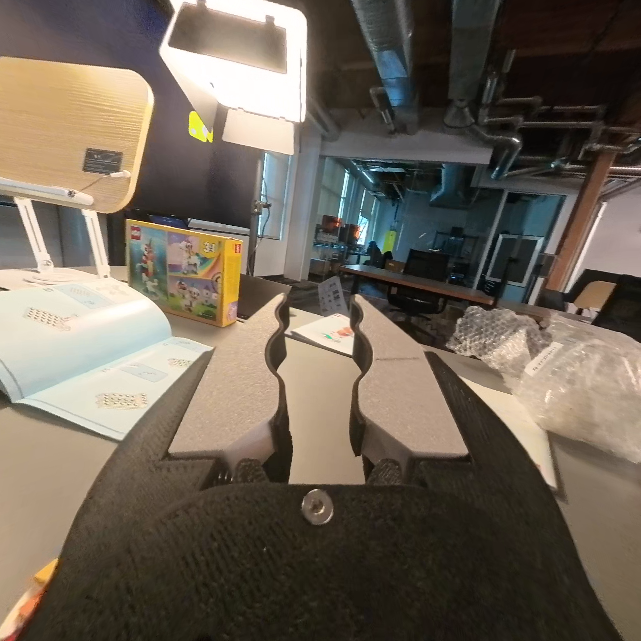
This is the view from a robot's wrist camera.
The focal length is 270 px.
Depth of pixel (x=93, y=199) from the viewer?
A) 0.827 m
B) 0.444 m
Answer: B
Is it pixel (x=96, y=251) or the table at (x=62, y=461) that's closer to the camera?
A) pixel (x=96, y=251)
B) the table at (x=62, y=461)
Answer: B
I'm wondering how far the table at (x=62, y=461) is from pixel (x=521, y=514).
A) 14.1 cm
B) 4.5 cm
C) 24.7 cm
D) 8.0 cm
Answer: C
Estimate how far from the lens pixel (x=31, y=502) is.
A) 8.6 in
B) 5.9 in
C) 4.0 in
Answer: B
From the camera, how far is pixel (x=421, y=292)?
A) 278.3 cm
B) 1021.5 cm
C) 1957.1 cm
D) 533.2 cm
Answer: A
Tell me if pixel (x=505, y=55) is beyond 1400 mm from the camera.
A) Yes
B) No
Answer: A
